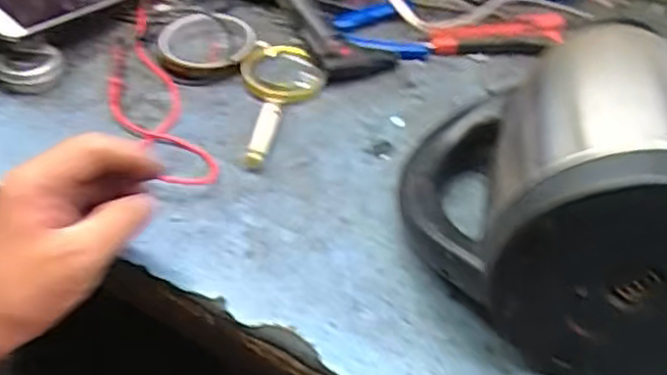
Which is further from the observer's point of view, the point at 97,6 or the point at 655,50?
the point at 97,6

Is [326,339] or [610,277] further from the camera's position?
[326,339]

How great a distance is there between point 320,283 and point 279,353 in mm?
54

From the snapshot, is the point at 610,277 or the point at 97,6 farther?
the point at 97,6

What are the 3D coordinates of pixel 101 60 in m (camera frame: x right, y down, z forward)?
(-0.207, -0.113, 0.655)

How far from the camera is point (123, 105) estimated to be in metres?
0.612

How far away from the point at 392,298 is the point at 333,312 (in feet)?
0.133

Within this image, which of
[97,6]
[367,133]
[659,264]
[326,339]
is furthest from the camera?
[97,6]

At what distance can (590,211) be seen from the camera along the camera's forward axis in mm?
344

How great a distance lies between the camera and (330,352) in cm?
43.9

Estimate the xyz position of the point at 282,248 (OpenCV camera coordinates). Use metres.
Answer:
(-0.035, 0.042, 0.502)

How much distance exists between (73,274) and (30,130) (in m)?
0.221

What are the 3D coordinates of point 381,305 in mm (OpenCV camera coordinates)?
(31, 76, 468)

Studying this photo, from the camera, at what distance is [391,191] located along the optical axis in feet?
1.791

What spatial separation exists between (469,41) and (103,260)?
0.410 m

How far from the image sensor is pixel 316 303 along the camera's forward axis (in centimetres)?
46.4

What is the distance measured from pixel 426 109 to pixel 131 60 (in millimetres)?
268

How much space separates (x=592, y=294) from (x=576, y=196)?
78 mm

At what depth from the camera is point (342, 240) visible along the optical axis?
0.506m

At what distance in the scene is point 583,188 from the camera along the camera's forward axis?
0.341 meters

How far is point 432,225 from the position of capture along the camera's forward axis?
0.463 meters

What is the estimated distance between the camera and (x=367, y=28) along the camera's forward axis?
70.4cm

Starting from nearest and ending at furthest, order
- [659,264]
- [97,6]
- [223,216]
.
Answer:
[659,264], [223,216], [97,6]
